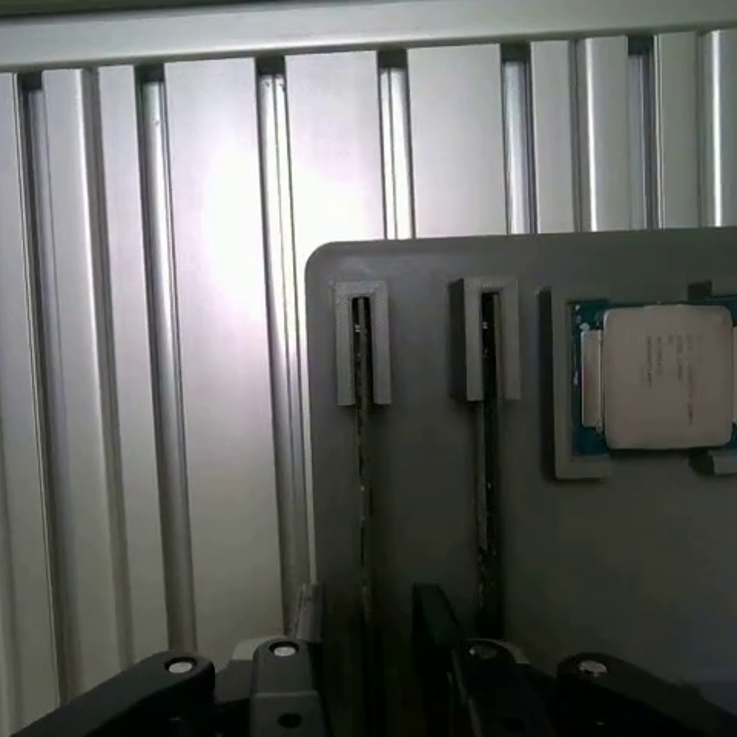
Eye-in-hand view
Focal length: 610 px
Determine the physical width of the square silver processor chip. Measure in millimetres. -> Approx. 39 millimeters.
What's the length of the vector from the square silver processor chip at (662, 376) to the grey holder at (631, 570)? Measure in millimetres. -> Approx. 64 millimeters.
